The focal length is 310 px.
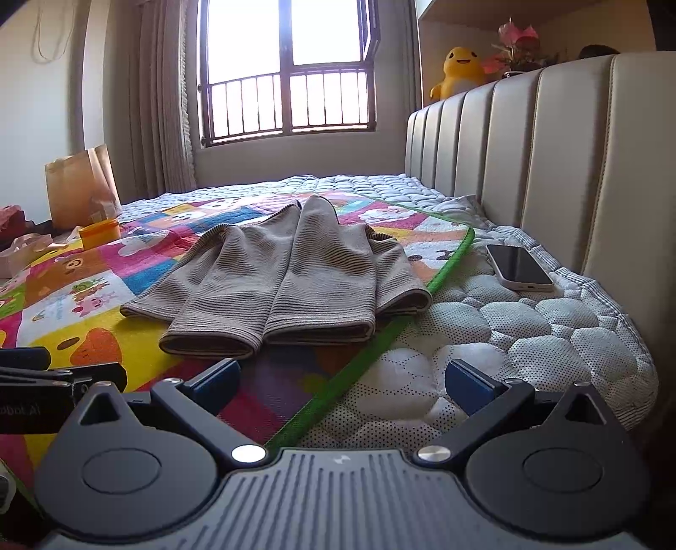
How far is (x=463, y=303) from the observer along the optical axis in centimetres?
29.8

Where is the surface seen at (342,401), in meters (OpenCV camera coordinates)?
(0.000, 0.077, 0.203)

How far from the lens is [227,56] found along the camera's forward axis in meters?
1.828

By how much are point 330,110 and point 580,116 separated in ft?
6.868

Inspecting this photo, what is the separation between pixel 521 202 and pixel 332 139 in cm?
185.8

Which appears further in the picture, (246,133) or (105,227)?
(246,133)

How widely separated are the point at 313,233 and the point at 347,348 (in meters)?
0.198

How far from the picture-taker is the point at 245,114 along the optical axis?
2037 mm

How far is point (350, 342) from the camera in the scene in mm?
245

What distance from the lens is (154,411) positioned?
0.071m

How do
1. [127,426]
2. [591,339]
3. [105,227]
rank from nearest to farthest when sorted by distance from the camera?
1. [127,426]
2. [591,339]
3. [105,227]

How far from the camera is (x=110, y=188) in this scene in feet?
3.242

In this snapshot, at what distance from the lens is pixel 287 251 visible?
369 millimetres

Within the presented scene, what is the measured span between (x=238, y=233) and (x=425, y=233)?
0.904 feet

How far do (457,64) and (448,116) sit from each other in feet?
1.743

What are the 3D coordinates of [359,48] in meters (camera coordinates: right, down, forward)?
(0.126, -1.757, 1.837)

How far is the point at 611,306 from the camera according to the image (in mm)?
251

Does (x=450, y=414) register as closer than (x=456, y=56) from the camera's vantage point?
Yes

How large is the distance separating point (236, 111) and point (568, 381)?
250.1cm

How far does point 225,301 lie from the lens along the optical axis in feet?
0.924

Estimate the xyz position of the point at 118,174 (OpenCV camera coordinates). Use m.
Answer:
(-1.651, -0.829, 1.791)

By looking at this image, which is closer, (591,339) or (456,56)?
(591,339)

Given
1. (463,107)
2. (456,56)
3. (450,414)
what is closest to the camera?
(450,414)
